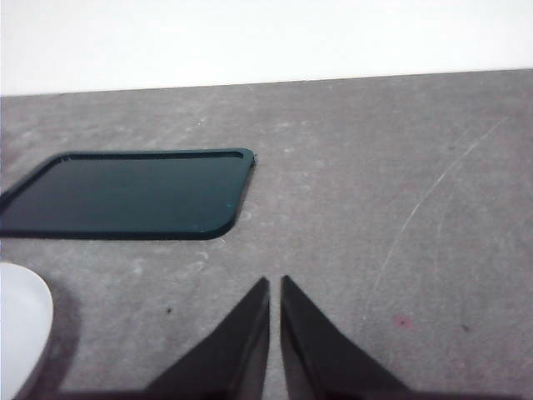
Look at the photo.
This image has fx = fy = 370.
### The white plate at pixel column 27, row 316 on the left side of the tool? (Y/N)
Y

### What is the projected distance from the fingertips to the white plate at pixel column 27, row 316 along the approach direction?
11.7 centimetres

